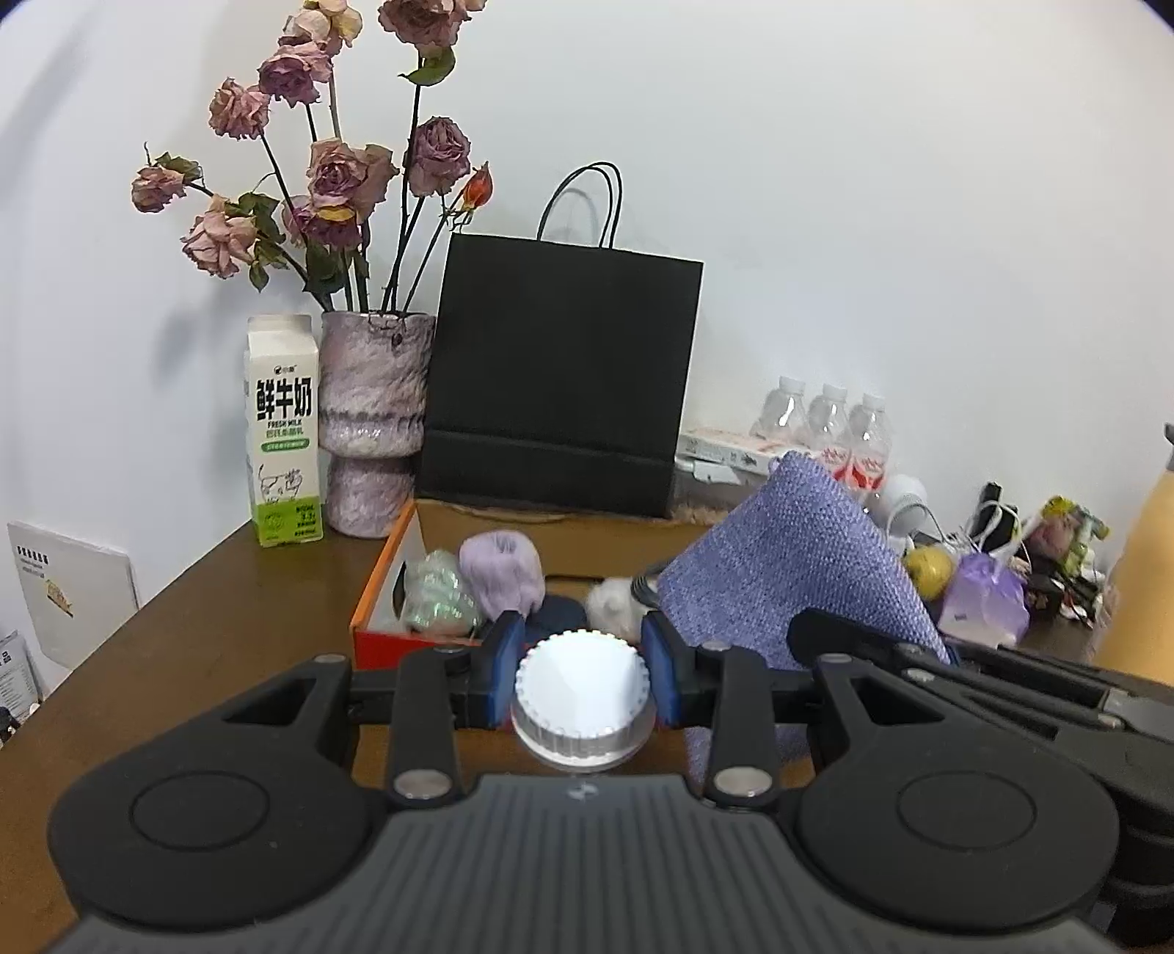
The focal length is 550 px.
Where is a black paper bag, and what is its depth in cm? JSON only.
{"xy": [557, 382], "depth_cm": 52.8}
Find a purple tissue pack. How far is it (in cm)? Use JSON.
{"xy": [984, 605], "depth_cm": 46.2}
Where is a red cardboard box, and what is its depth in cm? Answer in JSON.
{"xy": [382, 579], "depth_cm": 35.2}
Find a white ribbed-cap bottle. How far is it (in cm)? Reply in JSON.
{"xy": [582, 696], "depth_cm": 11.8}
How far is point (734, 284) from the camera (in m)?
0.608
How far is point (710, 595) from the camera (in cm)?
20.8
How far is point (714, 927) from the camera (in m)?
0.037
